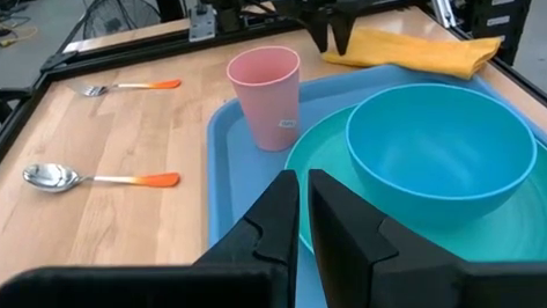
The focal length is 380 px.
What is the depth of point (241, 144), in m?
0.483
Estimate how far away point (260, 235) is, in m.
0.067
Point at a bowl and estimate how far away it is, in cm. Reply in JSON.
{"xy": [443, 146], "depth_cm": 37.2}
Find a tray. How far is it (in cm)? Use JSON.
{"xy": [243, 166], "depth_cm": 45.0}
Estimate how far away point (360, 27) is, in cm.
69.4
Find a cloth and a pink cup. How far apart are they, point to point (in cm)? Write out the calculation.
Cloth: pixel (453, 58), depth: about 51.4 cm
Pink cup: pixel (264, 70), depth: about 44.8 cm
Difference in the image plane: about 26.3 cm
Depth difference = 51.4 - 44.8 = 6.6 cm
Straight-line distance = sqrt(difference in the image plane^2 + depth difference^2) = sqrt(26.3^2 + 6.6^2) = 27.1 cm
